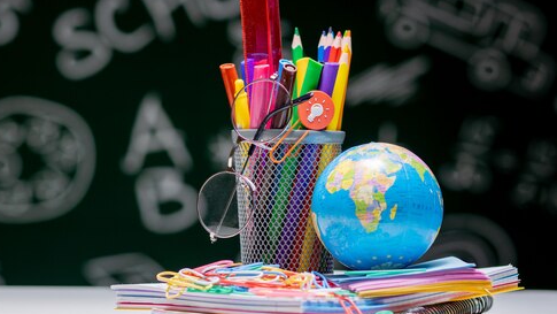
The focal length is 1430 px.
1. What depth does the camera see the globe at?
[A] 342 centimeters
[B] 96 centimeters
[C] 181 centimeters
[D] 646 centimeters
B
2. What depth does the camera see the black mesh pencil holder at?
[A] 151 centimeters
[B] 104 centimeters
[C] 319 centimeters
[D] 219 centimeters
B
3. What depth does the camera see the point at (131, 204) at?
[A] 235 centimeters
[B] 132 centimeters
[C] 742 centimeters
[D] 417 centimeters
B
4. What depth does the camera see the eyeglasses at?
[A] 31 centimeters
[B] 105 centimeters
[C] 195 centimeters
[D] 57 centimeters
B
5. What depth does the camera see the point at (97, 91) at?
[A] 260 centimeters
[B] 508 centimeters
[C] 992 centimeters
[D] 133 centimeters
D
6. What depth does the camera see the point at (461, 87) at?
[A] 130 centimeters
[B] 238 centimeters
A
7. Depth to the point at (7, 112), please.
[A] 134 centimeters
[B] 228 centimeters
A
